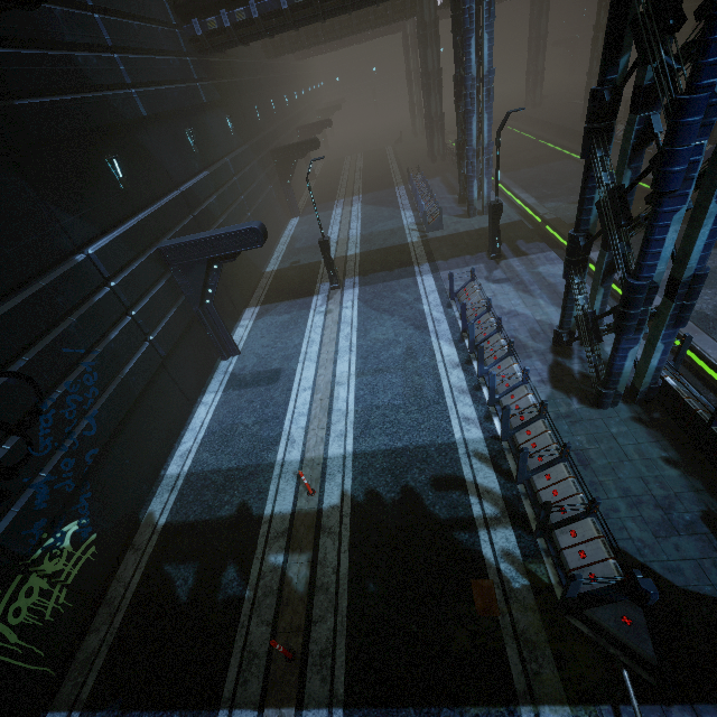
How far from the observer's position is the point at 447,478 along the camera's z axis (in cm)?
869

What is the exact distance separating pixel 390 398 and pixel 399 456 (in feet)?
7.14

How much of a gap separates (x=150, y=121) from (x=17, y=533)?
13.5 m

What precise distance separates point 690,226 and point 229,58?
83.9 ft

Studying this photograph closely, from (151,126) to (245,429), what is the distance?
1150 centimetres

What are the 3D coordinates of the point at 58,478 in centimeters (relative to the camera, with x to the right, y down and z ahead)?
(-635, 255, 760)

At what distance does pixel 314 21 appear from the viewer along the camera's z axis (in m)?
16.9

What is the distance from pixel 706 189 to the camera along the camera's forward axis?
607 cm

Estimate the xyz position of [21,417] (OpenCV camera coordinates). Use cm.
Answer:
(-670, 117, 714)

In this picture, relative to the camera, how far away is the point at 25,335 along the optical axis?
24.2 feet

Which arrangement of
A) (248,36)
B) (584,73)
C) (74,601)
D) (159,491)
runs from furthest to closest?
1. (584,73)
2. (248,36)
3. (159,491)
4. (74,601)

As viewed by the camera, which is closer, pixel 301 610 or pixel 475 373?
pixel 301 610

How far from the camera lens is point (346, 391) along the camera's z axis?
11.8 m

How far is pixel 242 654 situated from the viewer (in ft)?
22.4

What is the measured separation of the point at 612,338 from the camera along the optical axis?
11.1m

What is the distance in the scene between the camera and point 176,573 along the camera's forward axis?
8336 millimetres

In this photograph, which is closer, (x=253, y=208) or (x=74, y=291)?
(x=74, y=291)

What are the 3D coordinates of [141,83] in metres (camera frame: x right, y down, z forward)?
(-7.58, -9.62, 12.54)

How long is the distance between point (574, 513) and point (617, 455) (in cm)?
236

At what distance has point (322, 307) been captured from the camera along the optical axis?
16547mm

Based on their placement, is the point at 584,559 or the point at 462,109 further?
the point at 462,109

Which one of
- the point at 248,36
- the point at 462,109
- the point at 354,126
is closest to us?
the point at 248,36

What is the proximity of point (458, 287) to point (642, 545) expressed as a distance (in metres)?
10.8
